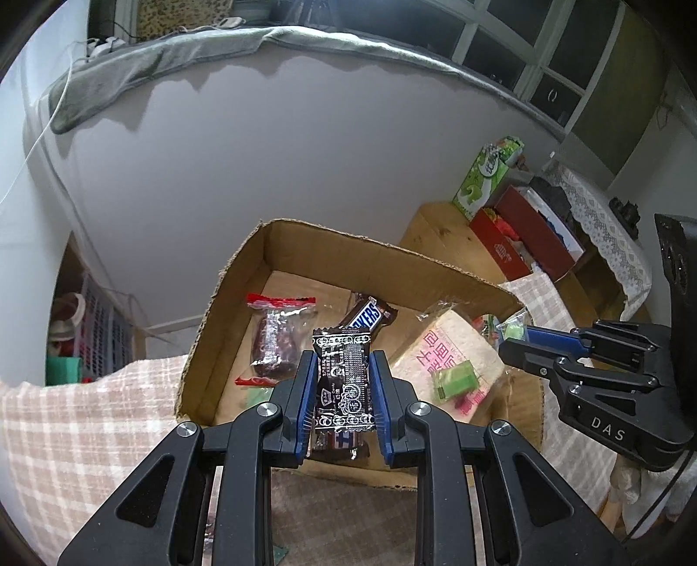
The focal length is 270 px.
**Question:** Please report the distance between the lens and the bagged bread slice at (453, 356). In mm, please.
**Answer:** about 192 millimetres

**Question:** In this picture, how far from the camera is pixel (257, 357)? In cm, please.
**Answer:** about 17.1 centimetres

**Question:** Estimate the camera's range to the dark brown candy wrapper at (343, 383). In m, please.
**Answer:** about 0.115 metres

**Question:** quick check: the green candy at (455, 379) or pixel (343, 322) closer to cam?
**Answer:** the green candy at (455, 379)

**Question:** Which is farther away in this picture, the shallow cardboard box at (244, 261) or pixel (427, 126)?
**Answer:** pixel (427, 126)

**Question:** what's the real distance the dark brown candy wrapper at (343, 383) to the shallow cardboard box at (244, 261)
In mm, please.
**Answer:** about 125 millimetres

